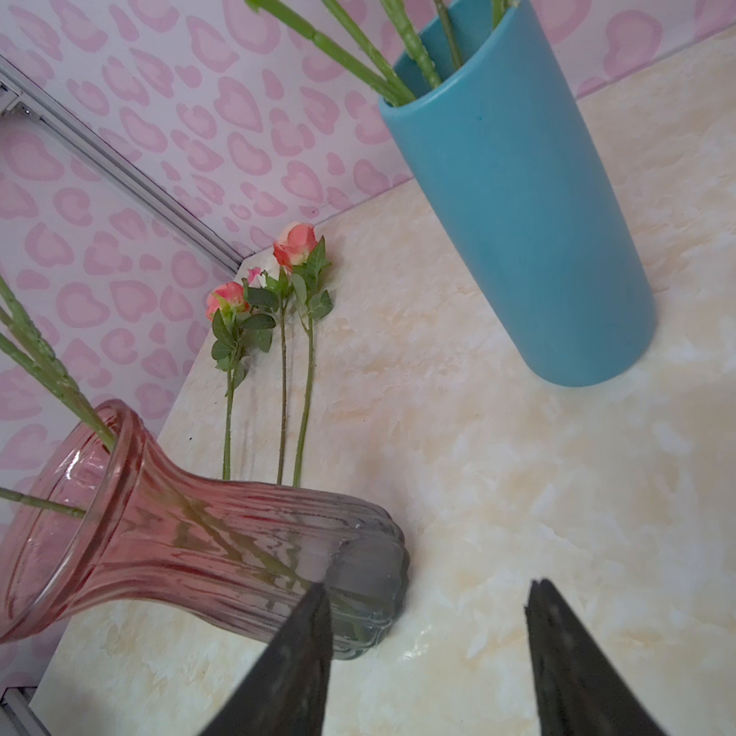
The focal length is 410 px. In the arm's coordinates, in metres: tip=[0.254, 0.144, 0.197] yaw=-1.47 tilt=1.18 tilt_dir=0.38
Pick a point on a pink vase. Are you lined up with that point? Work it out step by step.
Pink vase: pixel (207, 545)
Spot straight below the gripper: (620, 652)
Offset right in the image ≈ -0.155 m
Offset up in the image ≈ 0.043 m
Image right, in the arm's axes = (cos(yaw), sin(yaw)) = (cos(-1.47), sin(-1.47)) = (0.101, -0.995)
Image up, in the arm's axes = (-sin(yaw), cos(yaw)) = (0.995, 0.101)
Move = offset right × image right + offset up × image up = -0.155 × (0.101, -0.995) + 0.043 × (0.995, 0.101) = (0.027, 0.159) m
Target = tip + move = (0.254, 0.144) + (0.027, 0.159) = (0.281, 0.303) m
Length of the move = √(0.027² + 0.159²) = 0.161 m
Lined up (within 0.02 m)? 0.161 ≥ 0.02, so no
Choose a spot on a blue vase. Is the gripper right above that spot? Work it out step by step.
Blue vase: pixel (493, 139)
Spot straight below the gripper: (620, 652)
Offset right in the image ≈ 0.038 m (measured parallel to the ground, though from here the point appears left of the landing spot)
Offset up in the image ≈ 0.154 m
Image right, in the arm's axes = (cos(yaw), sin(yaw)) = (cos(-1.47), sin(-1.47)) = (0.101, -0.995)
Image up, in the arm's axes = (-sin(yaw), cos(yaw)) = (0.995, 0.101)
Move = offset right × image right + offset up × image up = 0.038 × (0.101, -0.995) + 0.154 × (0.995, 0.101) = (0.157, -0.022) m
Target = tip + move = (0.254, 0.144) + (0.157, -0.022) = (0.411, 0.122) m
Length of the move = √(0.157² + (-0.022)²) = 0.159 m
Lined up (within 0.02 m)? 0.159 ≥ 0.02, so no
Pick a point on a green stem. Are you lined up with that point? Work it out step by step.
Green stem: pixel (424, 59)
Spot straight below the gripper: (620, 652)
Offset right in the image ≈ 0.020 m (measured parallel to the ground, though from here the point appears left of the landing spot)
Offset up in the image ≈ 0.206 m
Image right, in the arm's axes = (cos(yaw), sin(yaw)) = (cos(-1.47), sin(-1.47)) = (0.101, -0.995)
Image up, in the arm's axes = (-sin(yaw), cos(yaw)) = (0.995, 0.101)
Move = offset right × image right + offset up × image up = 0.020 × (0.101, -0.995) + 0.206 × (0.995, 0.101) = (0.207, 0.001) m
Target = tip + move = (0.254, 0.144) + (0.207, 0.001) = (0.461, 0.145) m
Length of the move = √(0.207² + 0.001²) = 0.207 m
Lined up (within 0.02 m)? 0.207 ≥ 0.02, so no
